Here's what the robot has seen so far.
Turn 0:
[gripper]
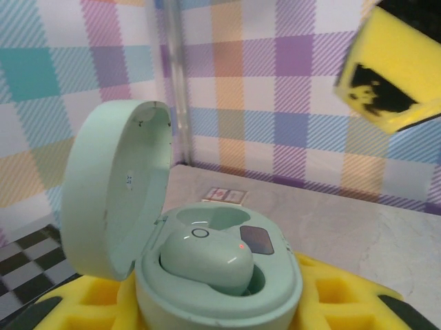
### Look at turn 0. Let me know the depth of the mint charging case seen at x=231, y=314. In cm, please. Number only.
5.0

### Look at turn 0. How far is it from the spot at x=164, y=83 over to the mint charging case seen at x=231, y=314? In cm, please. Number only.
80.3

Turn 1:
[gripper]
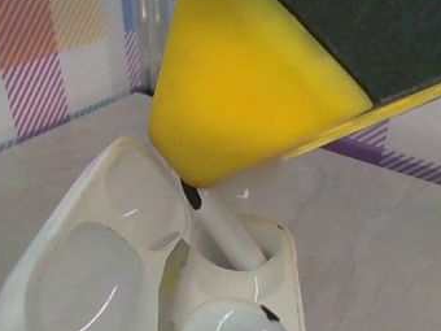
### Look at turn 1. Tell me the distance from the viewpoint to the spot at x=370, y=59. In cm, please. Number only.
6.8

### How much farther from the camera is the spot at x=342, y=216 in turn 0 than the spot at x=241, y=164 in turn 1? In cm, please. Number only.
44.9

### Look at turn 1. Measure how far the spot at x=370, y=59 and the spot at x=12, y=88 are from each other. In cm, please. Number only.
64.9

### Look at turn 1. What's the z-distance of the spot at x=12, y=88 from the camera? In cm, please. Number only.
64.8

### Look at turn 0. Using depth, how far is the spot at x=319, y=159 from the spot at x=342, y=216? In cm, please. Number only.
18.8

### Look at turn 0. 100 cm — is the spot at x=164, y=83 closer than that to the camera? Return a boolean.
true

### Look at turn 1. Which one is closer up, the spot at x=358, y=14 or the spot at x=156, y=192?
spot at x=358, y=14

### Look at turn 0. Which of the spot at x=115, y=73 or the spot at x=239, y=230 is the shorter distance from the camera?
spot at x=239, y=230

